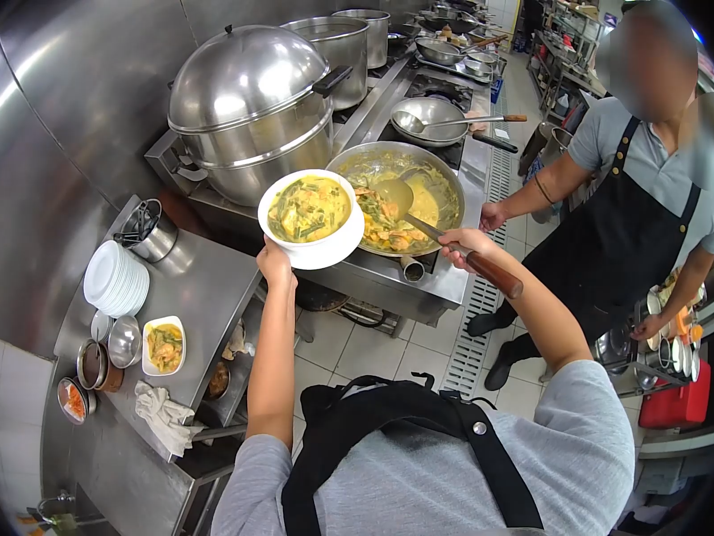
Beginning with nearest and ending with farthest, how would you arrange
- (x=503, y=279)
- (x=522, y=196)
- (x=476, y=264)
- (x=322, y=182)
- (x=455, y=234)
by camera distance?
(x=503, y=279)
(x=476, y=264)
(x=455, y=234)
(x=322, y=182)
(x=522, y=196)

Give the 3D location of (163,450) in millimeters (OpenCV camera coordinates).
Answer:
(-477, 461, 442)

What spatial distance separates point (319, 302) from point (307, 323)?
0.697 ft

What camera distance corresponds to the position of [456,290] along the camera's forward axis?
2.166 ft

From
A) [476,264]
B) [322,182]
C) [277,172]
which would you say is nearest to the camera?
[476,264]

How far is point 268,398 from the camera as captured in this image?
359 millimetres

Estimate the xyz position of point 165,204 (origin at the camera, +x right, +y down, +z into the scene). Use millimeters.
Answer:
(-694, -232, 800)

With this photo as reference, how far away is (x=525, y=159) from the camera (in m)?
1.781

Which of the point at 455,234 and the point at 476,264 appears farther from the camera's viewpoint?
the point at 455,234

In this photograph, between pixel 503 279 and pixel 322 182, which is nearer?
pixel 503 279

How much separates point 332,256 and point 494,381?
126.3cm

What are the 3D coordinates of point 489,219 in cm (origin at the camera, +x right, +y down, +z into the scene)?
(45.7, -16.4, 85.4)

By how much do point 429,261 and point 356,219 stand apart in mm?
271

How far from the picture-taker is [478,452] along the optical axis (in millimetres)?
191

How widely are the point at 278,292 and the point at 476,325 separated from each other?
130.2cm

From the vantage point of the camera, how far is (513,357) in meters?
1.280

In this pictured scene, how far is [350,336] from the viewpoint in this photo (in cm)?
142.7

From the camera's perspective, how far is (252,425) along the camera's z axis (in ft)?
1.099

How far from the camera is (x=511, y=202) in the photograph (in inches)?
29.90

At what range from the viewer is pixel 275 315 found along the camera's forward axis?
0.422 m

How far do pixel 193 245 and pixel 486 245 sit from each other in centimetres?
75.6

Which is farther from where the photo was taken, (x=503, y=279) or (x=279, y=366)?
(x=279, y=366)

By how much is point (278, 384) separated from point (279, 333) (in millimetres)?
82
